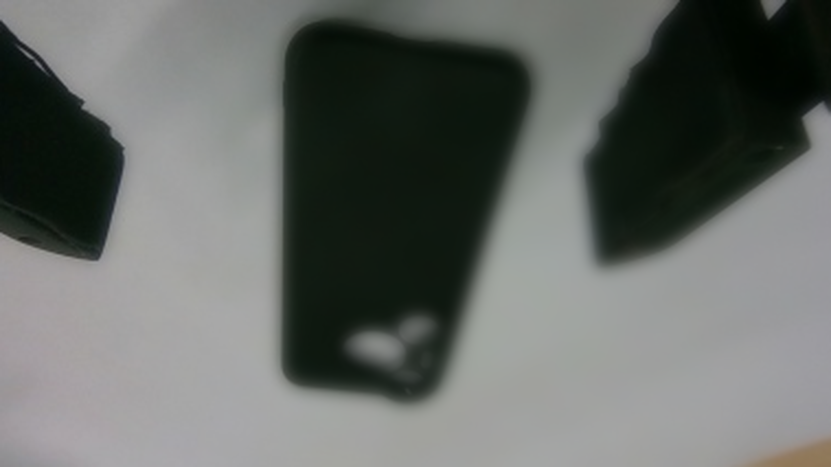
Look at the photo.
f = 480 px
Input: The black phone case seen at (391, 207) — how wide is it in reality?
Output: 75 mm, roughly.
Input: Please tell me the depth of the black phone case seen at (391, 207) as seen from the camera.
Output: 173 mm from the camera.
